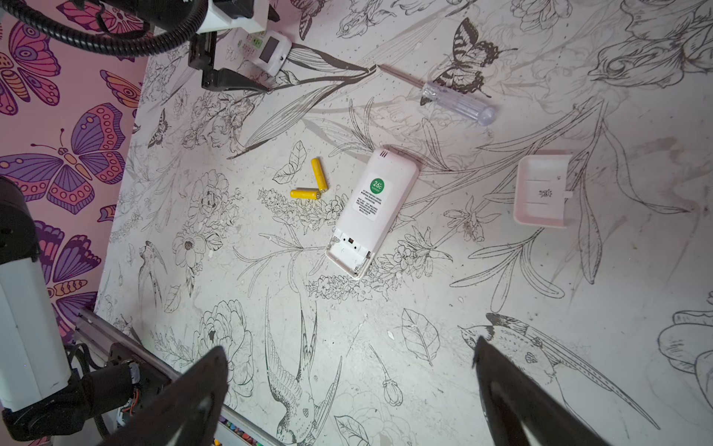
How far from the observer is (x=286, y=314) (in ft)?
1.037

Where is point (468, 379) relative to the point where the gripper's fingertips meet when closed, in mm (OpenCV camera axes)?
(102, 79, 121)

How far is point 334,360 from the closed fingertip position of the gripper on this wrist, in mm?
207

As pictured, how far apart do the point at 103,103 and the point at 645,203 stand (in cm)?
96.7

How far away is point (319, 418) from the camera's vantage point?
275mm

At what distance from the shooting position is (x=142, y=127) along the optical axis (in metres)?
0.593

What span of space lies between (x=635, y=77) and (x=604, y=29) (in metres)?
0.047

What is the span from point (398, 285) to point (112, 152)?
31.13 inches

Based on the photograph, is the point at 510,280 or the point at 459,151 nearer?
the point at 510,280

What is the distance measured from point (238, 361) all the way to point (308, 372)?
0.384 ft

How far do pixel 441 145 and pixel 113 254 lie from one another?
2.365 feet

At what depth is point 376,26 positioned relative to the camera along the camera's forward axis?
31.4cm

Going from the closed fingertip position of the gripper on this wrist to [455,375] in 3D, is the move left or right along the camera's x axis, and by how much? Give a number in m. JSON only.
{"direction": "right", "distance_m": 0.094}

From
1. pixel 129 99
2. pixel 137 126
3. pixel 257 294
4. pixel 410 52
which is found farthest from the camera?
pixel 129 99

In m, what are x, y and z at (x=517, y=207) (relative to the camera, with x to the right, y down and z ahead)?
(0.142, -0.008, 0.213)

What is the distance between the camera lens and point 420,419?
22.8 centimetres

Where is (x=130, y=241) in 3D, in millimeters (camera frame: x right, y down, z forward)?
(-473, 49, 540)

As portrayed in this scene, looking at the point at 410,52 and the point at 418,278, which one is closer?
the point at 418,278

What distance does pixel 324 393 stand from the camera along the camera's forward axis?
0.277m

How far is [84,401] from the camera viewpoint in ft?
1.190

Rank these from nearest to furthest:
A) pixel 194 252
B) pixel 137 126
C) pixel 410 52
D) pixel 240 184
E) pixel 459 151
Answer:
pixel 459 151
pixel 410 52
pixel 240 184
pixel 194 252
pixel 137 126

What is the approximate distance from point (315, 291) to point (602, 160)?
28.7cm

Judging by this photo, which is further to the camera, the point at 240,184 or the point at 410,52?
the point at 240,184

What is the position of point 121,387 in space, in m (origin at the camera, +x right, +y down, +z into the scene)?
(-0.370, 0.259, 0.407)

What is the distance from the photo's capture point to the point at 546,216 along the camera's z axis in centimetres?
20.3

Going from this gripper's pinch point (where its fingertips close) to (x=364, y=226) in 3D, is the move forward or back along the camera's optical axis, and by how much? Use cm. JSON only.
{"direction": "forward", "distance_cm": 16.8}

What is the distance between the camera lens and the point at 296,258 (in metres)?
0.321
